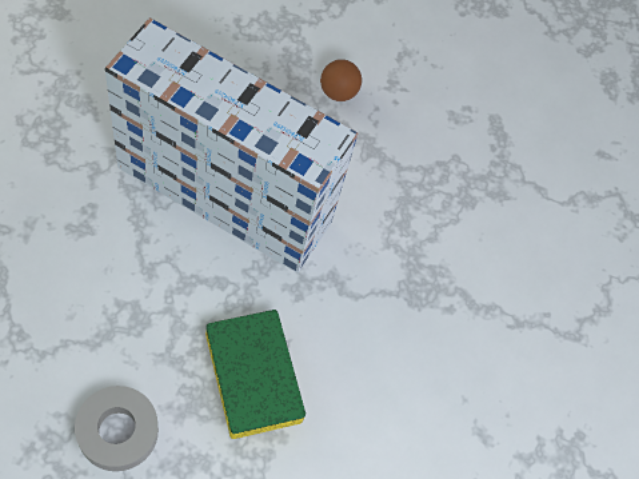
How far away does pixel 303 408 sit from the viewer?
2.639 ft

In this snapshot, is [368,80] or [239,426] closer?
[239,426]

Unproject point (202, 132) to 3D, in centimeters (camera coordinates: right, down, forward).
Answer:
(-9.7, -8.8, 77.0)

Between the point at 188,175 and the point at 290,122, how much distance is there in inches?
5.02

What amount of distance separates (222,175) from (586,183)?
0.394m

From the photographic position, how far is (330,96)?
3.160ft

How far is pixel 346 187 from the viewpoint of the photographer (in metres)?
0.937

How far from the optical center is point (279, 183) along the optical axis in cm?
76.9

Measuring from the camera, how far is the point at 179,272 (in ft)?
2.864

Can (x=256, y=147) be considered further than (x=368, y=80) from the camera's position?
No

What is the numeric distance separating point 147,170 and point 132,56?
0.136 m

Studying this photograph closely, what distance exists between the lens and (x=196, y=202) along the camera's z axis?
0.880 m

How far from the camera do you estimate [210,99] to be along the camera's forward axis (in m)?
0.769

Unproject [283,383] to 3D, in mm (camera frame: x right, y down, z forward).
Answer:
(-31, 126, 812)

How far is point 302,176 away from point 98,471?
304mm

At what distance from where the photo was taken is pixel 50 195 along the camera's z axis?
89.2cm
